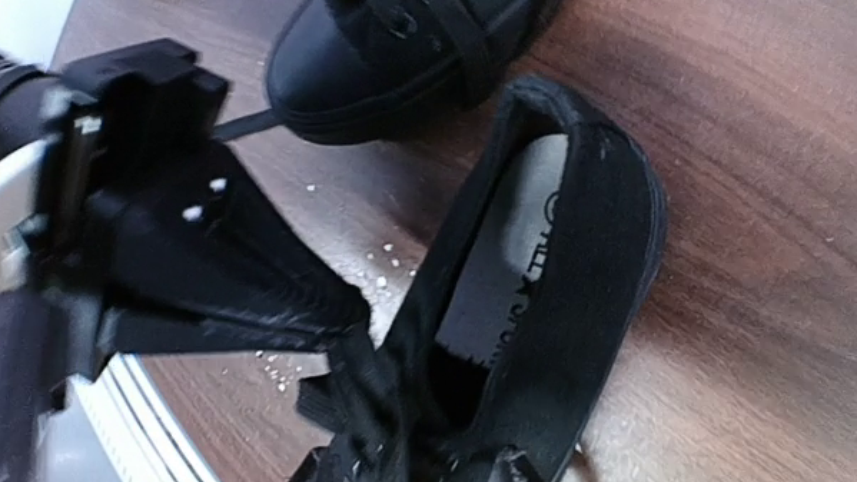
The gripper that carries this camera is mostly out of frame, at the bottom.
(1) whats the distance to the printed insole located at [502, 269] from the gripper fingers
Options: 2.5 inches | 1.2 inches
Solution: 2.5 inches
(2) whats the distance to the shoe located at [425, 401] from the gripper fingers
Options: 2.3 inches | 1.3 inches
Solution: 1.3 inches
